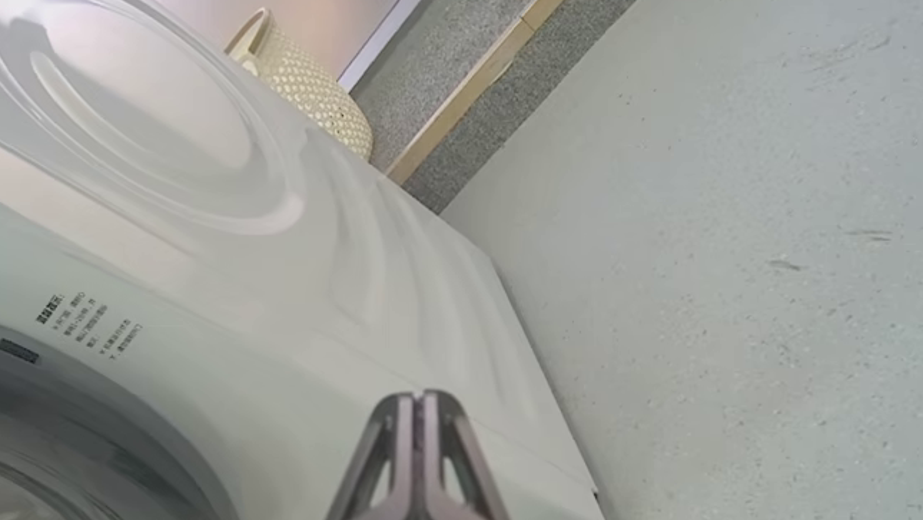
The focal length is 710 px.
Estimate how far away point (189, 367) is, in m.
0.422
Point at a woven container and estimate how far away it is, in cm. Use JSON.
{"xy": [266, 50], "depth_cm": 101.8}
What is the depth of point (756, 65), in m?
0.786
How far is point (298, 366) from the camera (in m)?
0.439
